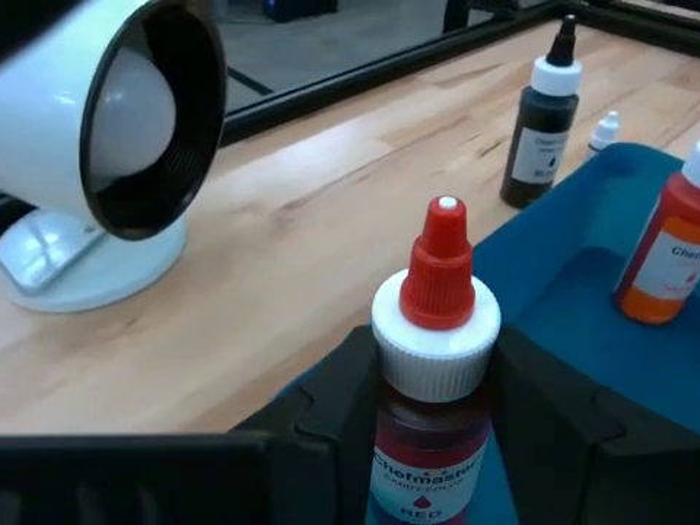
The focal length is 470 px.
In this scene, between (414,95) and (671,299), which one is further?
(414,95)

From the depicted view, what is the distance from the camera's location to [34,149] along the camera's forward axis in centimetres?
18.3

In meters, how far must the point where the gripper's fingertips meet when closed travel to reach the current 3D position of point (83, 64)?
0.154

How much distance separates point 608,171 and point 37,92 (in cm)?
26.9

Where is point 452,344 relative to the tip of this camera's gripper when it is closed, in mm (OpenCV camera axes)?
(-1, -5, -20)

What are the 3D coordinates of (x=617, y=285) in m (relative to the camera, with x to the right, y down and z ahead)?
(0.149, 0.013, 0.250)

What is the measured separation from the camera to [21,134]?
18.1 cm

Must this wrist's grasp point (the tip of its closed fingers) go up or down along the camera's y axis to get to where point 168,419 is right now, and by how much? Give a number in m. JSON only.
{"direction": "down", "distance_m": 0.050}

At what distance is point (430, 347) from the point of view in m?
0.087

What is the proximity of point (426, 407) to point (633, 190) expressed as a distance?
0.232 m

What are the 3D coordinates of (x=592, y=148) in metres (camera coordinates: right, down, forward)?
(0.179, -0.084, 0.333)

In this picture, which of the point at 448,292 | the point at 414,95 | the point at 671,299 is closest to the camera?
the point at 448,292

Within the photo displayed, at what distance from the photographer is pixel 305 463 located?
4.9 cm

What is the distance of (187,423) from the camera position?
0.216 metres

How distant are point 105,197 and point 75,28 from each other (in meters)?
0.073

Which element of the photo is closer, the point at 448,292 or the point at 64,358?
the point at 448,292

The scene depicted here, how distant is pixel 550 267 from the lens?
10.25 inches

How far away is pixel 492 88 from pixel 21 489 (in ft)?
1.625

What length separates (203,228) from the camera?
12.38 inches

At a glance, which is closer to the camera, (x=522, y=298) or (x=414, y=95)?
(x=522, y=298)

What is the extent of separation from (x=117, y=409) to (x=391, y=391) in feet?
0.572

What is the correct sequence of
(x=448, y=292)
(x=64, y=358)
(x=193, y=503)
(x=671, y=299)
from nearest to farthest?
(x=193, y=503)
(x=448, y=292)
(x=671, y=299)
(x=64, y=358)

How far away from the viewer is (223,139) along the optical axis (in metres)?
0.385

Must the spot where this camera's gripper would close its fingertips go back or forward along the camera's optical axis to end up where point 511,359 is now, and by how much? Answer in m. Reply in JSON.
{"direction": "back", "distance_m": 0.025}

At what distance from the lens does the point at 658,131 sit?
1.295ft

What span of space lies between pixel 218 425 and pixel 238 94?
8.179 ft

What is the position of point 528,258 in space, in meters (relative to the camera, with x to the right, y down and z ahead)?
(0.091, -0.002, 0.232)
